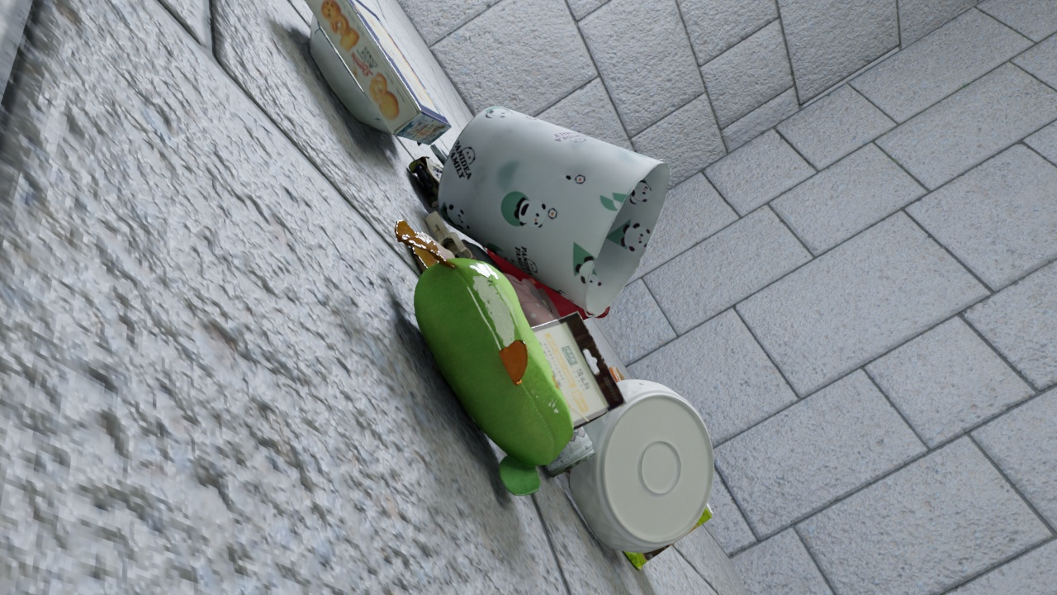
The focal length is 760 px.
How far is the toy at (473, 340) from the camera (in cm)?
64.6
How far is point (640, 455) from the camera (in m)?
0.871
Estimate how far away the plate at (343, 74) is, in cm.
98.4
